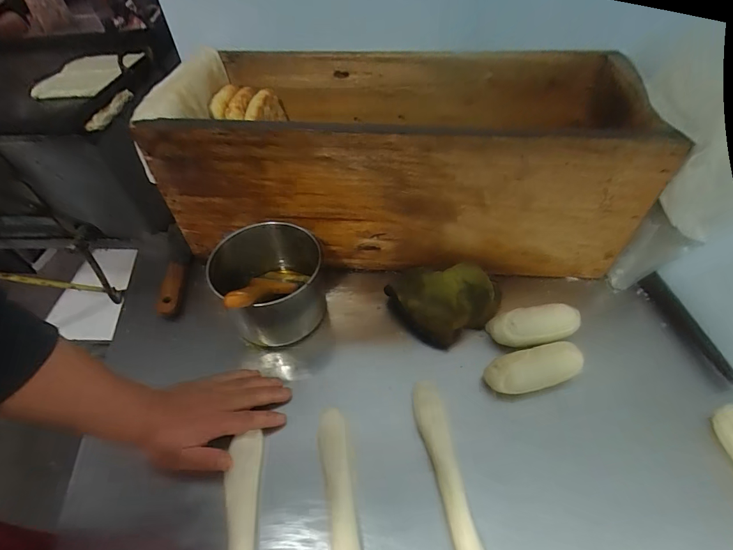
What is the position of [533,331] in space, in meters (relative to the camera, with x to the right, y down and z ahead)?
(0.217, 0.073, 0.491)

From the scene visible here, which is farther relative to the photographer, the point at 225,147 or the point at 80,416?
the point at 225,147

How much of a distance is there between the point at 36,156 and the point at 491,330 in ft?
2.851

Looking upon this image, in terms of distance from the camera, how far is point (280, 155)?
0.449 meters

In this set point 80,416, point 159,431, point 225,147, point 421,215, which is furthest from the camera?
point 421,215

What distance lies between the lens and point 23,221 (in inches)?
32.64

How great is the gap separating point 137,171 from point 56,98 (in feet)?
0.774

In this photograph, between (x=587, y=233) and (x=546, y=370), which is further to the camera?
(x=587, y=233)

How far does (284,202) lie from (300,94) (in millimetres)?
229

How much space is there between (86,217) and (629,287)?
1.047 meters

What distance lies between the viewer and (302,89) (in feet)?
1.977

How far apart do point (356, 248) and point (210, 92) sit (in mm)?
319

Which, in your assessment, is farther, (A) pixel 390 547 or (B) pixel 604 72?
(B) pixel 604 72

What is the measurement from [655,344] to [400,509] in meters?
0.430

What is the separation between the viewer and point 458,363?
1.635ft

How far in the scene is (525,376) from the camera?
0.454 meters

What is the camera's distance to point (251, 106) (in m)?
0.573

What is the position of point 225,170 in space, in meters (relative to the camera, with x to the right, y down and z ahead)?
(-0.176, -0.131, 0.472)

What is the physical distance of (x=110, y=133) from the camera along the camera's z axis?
0.706m

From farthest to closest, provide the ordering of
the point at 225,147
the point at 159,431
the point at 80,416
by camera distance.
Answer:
1. the point at 225,147
2. the point at 159,431
3. the point at 80,416

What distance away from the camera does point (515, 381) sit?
45.6 cm

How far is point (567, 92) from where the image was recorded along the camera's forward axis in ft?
1.952

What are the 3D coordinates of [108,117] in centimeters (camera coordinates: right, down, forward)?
(-48.3, -29.5, 70.7)
